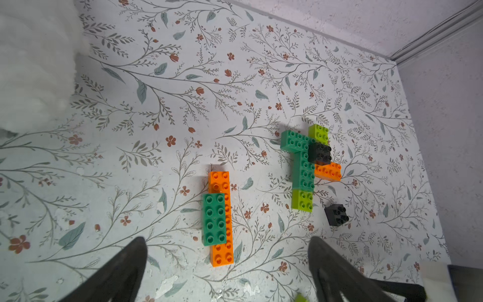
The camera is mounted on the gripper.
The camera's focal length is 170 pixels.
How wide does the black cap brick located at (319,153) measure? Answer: Around 0.039 metres, I'd say.
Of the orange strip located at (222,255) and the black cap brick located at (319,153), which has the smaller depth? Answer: Closer: the orange strip
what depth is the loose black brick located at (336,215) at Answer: 0.331 metres from the camera.
